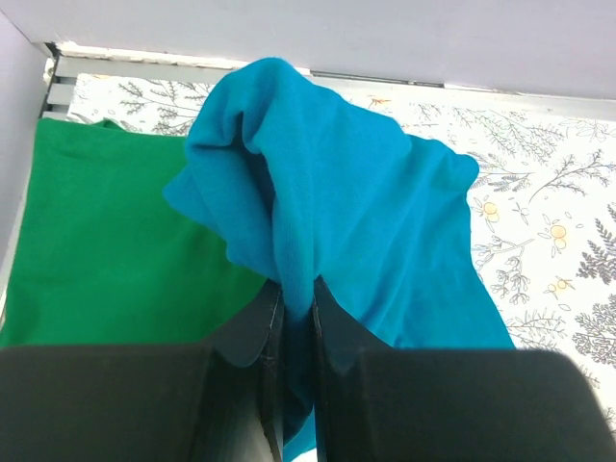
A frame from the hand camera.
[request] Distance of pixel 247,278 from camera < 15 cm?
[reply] No.
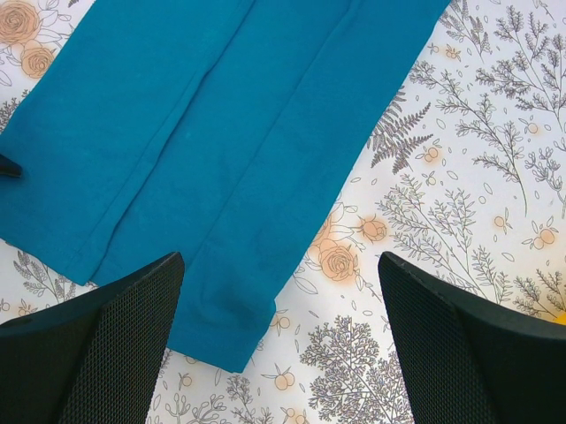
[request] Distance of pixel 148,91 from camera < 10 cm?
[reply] No.
